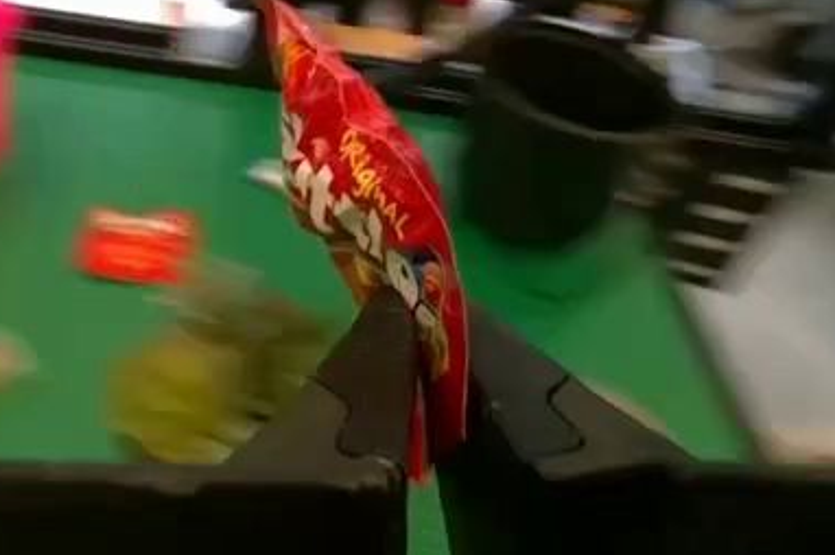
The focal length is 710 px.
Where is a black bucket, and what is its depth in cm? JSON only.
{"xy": [562, 81], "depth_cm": 63.4}
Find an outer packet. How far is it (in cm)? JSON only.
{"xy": [363, 189], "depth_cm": 10.3}
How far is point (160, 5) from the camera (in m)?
0.80
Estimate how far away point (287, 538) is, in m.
0.04
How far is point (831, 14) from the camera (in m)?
2.38
